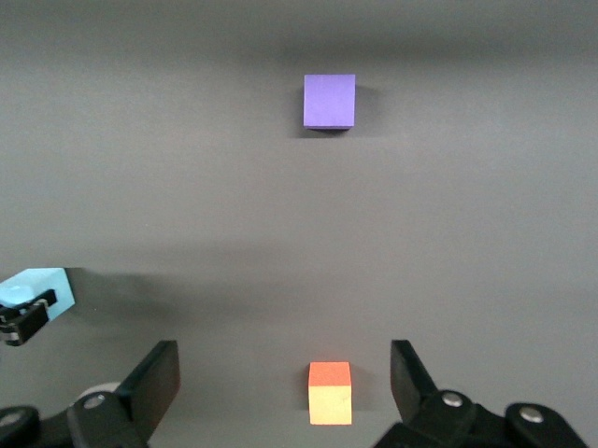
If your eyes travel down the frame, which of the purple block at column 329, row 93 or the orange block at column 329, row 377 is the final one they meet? The orange block
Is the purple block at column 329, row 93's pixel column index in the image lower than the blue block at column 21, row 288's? No
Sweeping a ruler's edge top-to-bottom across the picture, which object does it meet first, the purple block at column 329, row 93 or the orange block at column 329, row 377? The purple block
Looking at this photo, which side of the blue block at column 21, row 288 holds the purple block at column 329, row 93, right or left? Right
